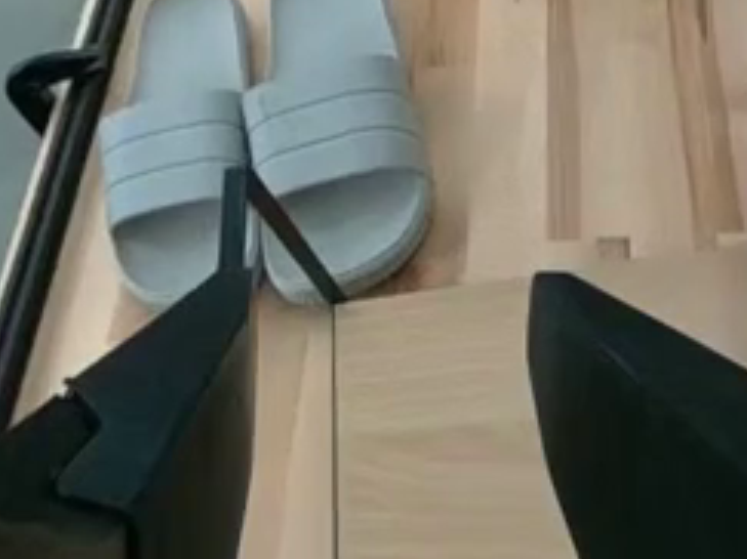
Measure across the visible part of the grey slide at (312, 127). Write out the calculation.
Physical span ≈ 9.6 cm
Opposite edges: (249, 142), (410, 104)
Apparent span = √((410 - 249)² + (142 - 104)²) = 165 px
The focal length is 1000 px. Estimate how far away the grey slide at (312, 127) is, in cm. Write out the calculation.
Distance from the camera = focal length · physical span / apparent span = 1000 · 9.6 / 165 = 58.2 cm
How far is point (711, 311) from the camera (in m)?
0.448
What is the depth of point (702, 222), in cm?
52.1
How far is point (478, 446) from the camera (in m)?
0.452
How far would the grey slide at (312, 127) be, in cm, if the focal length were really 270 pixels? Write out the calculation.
Distance from the camera = focal length · physical span / apparent span = 270 · 9.6 / 165 = 15.7 cm
